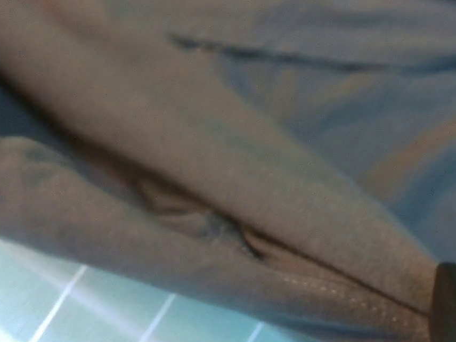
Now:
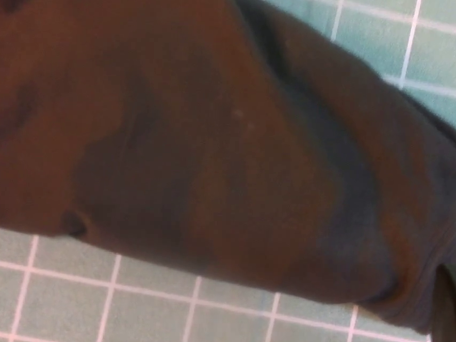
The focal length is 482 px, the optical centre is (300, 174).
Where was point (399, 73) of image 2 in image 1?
out of view
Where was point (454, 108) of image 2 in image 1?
out of view
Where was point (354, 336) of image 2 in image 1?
out of view
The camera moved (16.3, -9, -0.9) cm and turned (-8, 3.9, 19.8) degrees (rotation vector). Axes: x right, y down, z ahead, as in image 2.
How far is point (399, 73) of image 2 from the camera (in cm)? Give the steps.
Same point in image 1: out of view, so can't triangulate
Estimated depth ≈ 29.7 cm
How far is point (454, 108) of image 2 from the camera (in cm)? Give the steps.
Same point in image 1: out of view, so can't triangulate
Estimated depth ≈ 29.8 cm
